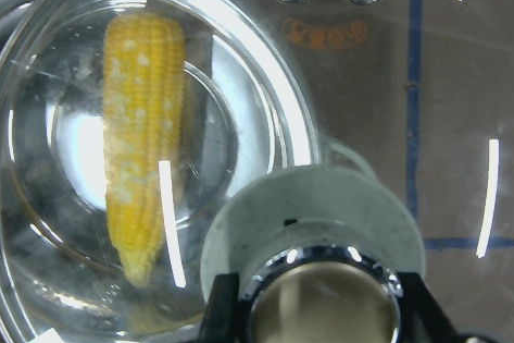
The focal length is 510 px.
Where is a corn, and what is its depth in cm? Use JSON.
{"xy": [145, 45], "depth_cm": 29.8}
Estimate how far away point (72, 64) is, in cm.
31.7
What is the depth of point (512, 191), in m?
0.412
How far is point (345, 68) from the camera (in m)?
0.398
